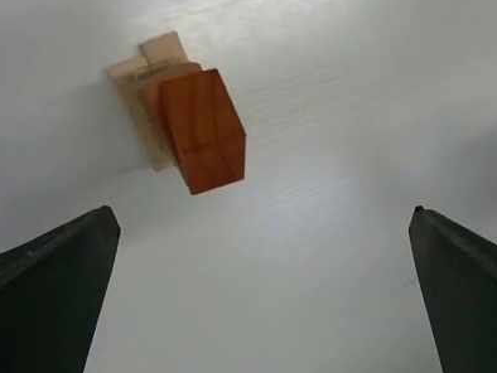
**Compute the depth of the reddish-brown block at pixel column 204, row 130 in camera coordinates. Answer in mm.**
~245 mm

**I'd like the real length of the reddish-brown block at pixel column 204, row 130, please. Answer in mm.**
~58 mm

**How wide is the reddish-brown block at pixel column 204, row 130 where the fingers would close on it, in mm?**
~35 mm

